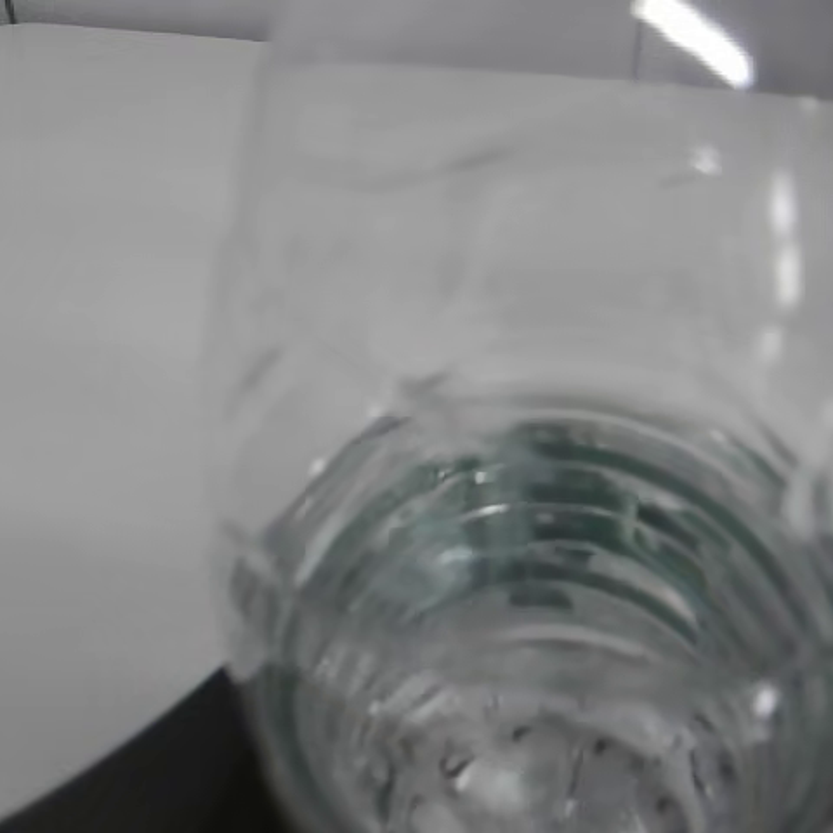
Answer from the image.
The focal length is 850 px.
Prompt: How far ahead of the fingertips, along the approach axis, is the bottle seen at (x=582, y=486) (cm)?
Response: The bottle seen at (x=582, y=486) is 7.7 centimeters ahead.

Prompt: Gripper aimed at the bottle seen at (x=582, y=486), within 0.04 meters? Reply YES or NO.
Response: YES

